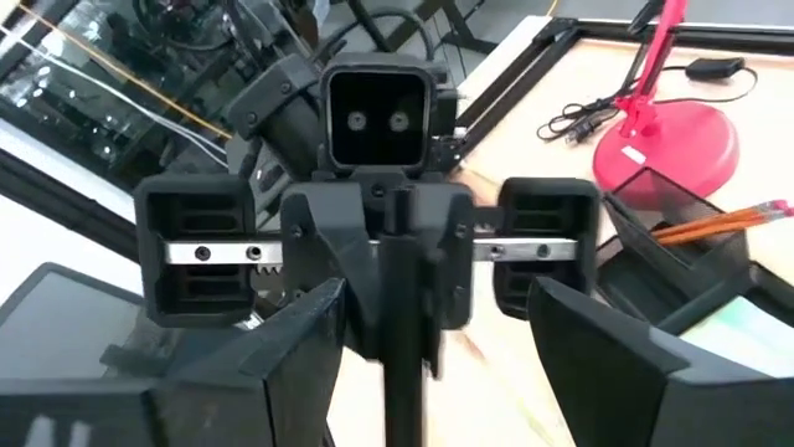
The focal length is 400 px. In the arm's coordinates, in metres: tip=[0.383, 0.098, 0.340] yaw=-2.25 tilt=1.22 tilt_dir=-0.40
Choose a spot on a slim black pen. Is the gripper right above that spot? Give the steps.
Slim black pen: pixel (397, 286)
Where the gripper would land: (442, 292)
Offset right in the picture ≈ -0.009 m
Offset up in the picture ≈ 0.002 m
Picture right, in the arm's axes = (cos(yaw), sin(yaw)) = (cos(-2.25), sin(-2.25)) = (-0.628, -0.778)
Picture up, in the arm's axes = (-sin(yaw), cos(yaw)) = (0.778, -0.628)
Move = offset right * picture right + offset up * picture up = -0.009 * (-0.628, -0.778) + 0.002 * (0.778, -0.628) = (0.007, 0.006) m
New position = tip + move = (0.383, 0.098) + (0.007, 0.006) = (0.390, 0.104) m
Distance to move = sqrt(0.007^2 + 0.006^2) = 0.009 m
Lined up (within 0.02 m)? 0.009 < 0.02, so yes
